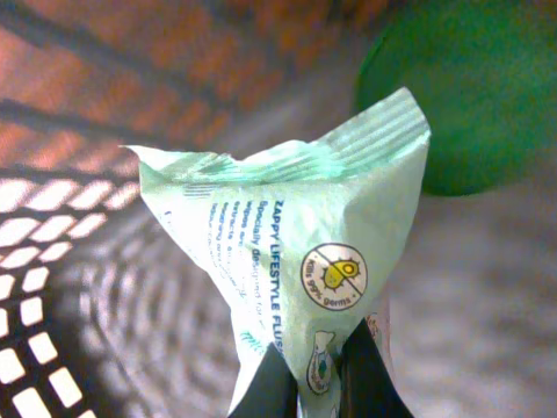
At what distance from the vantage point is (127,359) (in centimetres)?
28.2

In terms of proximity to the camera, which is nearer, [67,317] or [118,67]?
[118,67]

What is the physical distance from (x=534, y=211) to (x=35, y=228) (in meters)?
0.27

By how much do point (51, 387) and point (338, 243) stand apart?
28.0cm

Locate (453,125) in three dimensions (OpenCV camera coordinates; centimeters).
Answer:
(9.3, -4.4, 19.3)

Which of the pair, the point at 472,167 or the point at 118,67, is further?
the point at 472,167

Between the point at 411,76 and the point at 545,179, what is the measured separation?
8.7cm

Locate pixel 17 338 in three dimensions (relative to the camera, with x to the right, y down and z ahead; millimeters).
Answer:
(-174, 87, 268)

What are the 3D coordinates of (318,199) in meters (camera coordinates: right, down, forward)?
(0.008, -0.002, 0.075)

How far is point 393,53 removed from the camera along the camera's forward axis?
0.20 meters

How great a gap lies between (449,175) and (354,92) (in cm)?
6.9

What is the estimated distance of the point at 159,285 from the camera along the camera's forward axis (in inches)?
10.49

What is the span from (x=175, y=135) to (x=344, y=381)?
6.33 inches

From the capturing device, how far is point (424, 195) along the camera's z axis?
0.20 meters

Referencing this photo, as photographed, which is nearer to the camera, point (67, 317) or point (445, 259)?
point (445, 259)

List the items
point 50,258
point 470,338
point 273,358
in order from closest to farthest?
point 273,358 < point 470,338 < point 50,258

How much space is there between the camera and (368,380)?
6.1 centimetres

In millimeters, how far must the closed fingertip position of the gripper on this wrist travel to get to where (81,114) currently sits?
119

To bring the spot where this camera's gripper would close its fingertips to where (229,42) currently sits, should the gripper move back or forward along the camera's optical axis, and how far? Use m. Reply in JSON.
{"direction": "forward", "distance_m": 0.053}

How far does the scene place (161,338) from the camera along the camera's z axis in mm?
270

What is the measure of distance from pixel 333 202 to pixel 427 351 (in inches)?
6.79

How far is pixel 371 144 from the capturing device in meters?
0.09

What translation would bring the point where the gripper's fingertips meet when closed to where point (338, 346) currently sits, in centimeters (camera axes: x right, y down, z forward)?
(0.3, -0.8, -2.5)

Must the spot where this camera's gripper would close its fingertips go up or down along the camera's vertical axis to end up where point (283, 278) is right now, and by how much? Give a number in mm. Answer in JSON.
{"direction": "up", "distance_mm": 21}

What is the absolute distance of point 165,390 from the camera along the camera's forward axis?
272 millimetres

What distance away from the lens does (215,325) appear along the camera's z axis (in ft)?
0.83

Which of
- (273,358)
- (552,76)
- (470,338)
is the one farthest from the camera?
(470,338)
